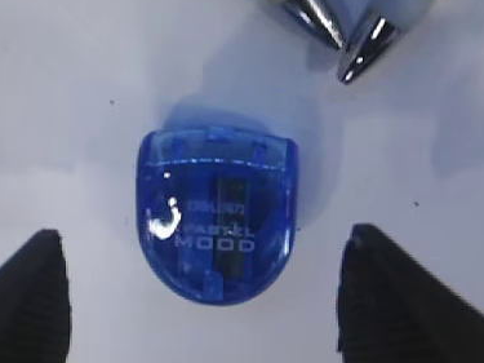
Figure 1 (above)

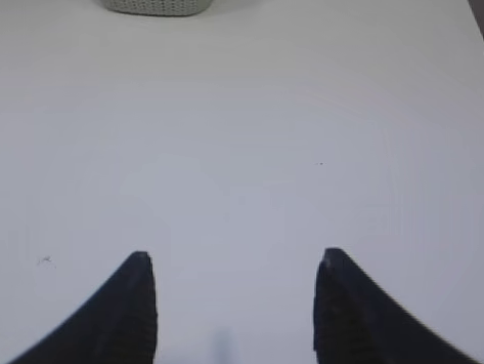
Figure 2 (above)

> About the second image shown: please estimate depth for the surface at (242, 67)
About 489mm from the camera.
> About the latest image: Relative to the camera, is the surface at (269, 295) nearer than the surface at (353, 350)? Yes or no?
no
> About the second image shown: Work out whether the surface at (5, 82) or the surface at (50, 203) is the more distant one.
The surface at (5, 82) lies farther out.
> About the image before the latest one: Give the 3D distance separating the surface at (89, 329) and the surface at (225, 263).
Close to 58mm.
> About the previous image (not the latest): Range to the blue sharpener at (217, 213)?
The depth is 141mm.
